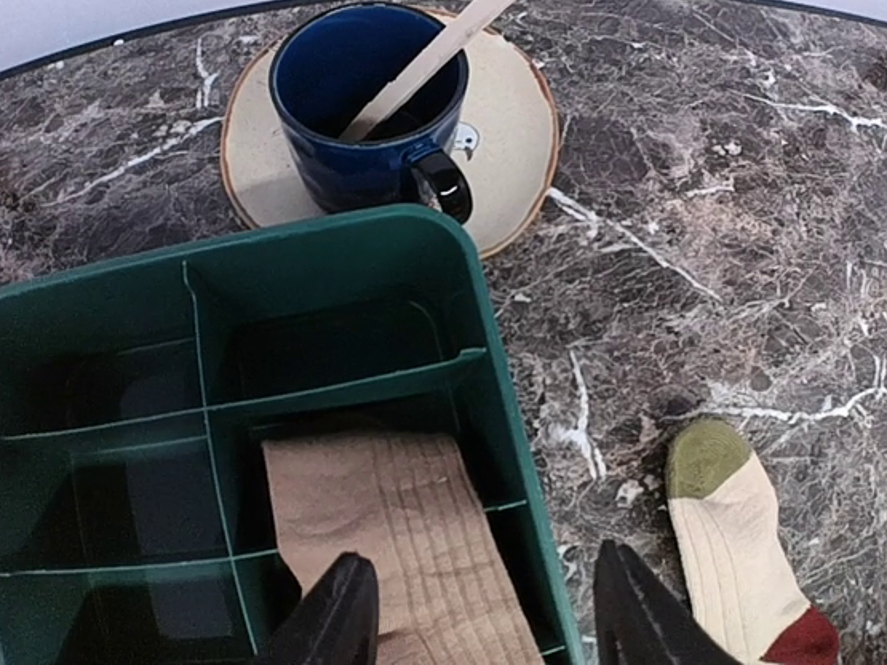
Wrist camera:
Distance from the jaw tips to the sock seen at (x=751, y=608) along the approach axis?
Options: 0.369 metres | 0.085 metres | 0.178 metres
0.085 metres
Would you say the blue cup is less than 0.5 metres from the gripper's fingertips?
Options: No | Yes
Yes
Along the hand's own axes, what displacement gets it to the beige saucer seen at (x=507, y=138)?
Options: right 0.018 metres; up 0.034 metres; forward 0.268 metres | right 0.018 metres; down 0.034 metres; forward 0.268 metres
right 0.018 metres; up 0.034 metres; forward 0.268 metres
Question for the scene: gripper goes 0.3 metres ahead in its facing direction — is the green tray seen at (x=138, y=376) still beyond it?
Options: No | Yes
No
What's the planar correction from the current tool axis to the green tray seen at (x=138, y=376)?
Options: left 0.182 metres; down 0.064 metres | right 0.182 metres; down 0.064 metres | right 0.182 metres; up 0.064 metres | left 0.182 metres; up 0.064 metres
left 0.182 metres; down 0.064 metres
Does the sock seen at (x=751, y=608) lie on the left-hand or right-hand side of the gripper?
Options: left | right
right
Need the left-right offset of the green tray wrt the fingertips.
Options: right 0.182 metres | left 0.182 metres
left 0.182 metres
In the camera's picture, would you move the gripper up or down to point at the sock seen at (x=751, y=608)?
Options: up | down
down
